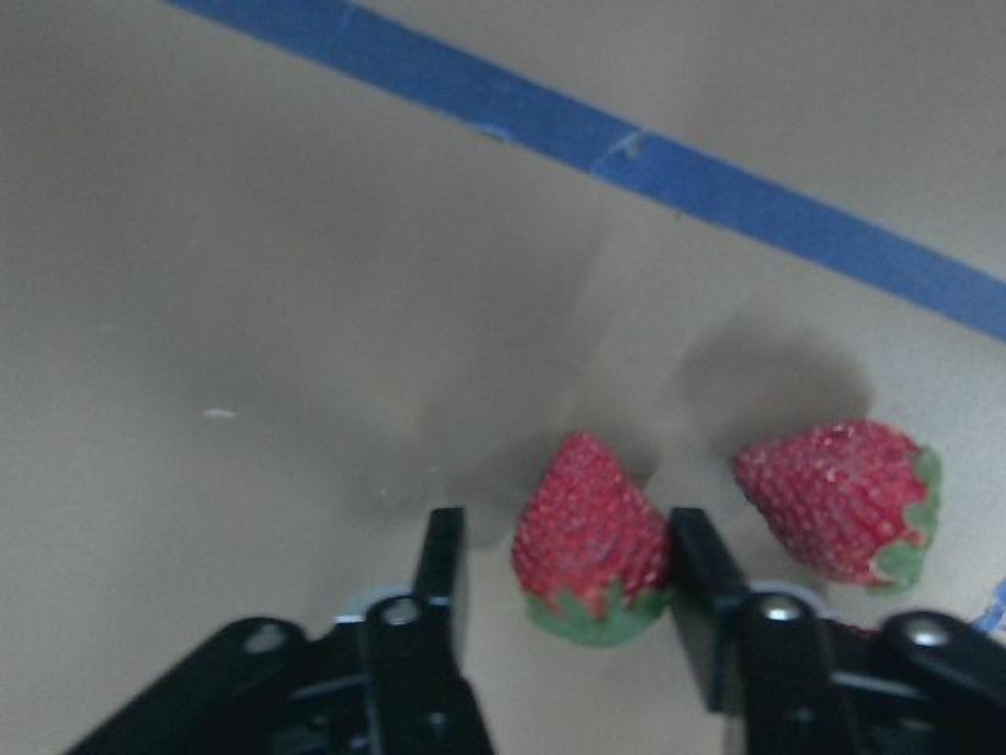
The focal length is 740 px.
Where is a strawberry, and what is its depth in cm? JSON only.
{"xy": [591, 543], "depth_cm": 13.2}
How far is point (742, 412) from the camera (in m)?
0.147
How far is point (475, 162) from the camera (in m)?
0.118
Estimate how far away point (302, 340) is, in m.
0.134
